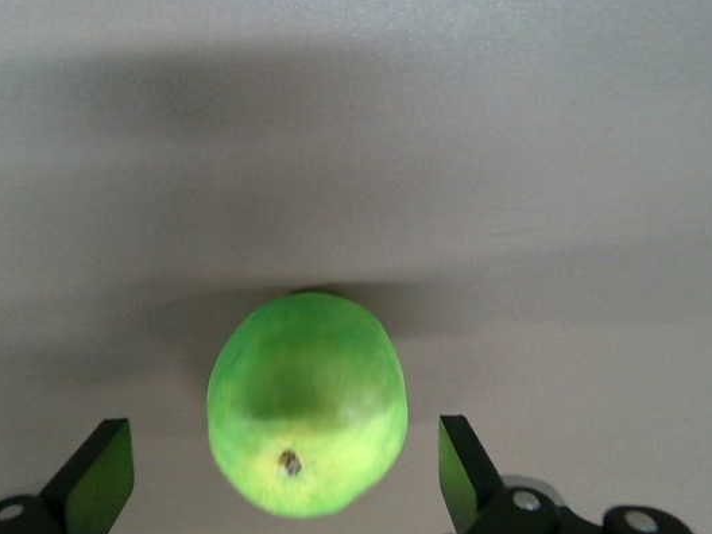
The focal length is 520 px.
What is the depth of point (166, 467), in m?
0.272
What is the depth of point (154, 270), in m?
0.229
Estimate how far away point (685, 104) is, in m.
0.198
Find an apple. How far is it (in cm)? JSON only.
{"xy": [306, 399], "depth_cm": 18.3}
